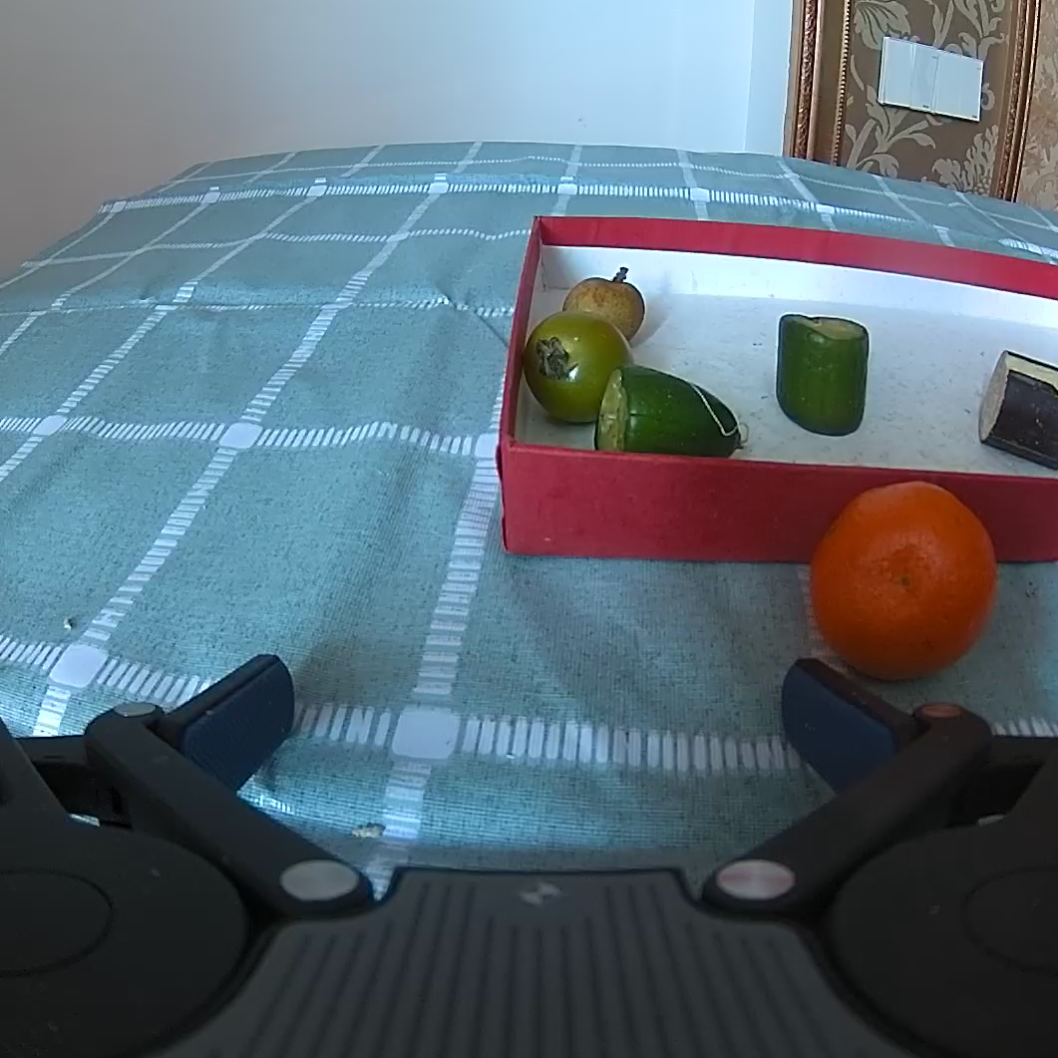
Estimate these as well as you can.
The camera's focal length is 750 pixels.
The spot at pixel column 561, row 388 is 2.0 cm above the bed.
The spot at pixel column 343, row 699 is 0.0 cm above the bed.
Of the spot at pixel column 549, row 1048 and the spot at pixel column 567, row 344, the spot at pixel column 549, row 1048 is higher.
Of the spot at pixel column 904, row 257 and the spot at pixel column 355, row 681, the spot at pixel column 355, row 681 is lower.
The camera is 12.9 cm above the bed.
